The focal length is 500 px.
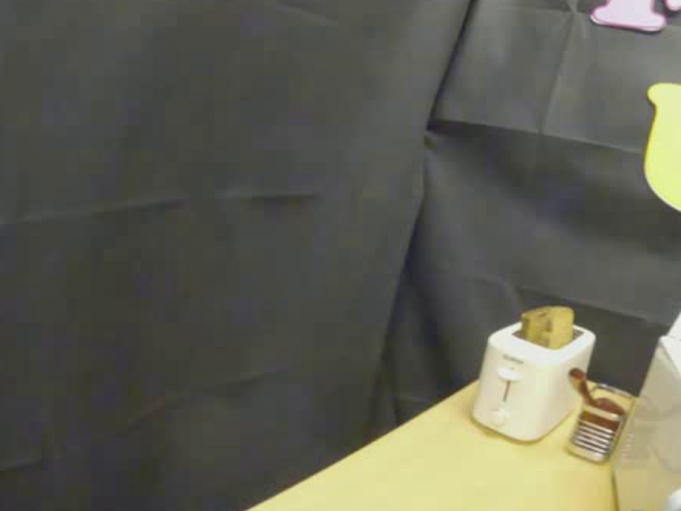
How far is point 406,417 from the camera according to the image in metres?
1.269

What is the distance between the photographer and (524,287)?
1092mm

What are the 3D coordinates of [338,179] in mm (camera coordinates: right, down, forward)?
(-9, -175, 1011)

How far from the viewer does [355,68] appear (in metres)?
0.968

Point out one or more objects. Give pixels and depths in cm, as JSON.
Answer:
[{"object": "white toaster", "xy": [530, 380], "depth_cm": 67.7}, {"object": "small rack", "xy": [599, 422], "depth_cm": 62.8}]

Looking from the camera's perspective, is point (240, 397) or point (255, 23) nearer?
point (255, 23)

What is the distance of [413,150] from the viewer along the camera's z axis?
3.780 ft

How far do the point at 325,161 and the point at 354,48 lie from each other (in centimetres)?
27.5

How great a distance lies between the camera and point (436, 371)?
1238 mm

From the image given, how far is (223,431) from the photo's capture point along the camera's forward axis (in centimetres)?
89.3

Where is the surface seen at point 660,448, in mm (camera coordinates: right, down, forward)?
(345, 245, 422)

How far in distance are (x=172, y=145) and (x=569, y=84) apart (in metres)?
0.894

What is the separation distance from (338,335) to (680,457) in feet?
2.669

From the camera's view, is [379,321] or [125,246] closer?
[125,246]

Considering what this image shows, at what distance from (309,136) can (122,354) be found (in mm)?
548

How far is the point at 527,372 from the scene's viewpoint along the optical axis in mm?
679

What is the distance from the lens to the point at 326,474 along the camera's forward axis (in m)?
0.604

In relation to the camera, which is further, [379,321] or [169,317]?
[379,321]
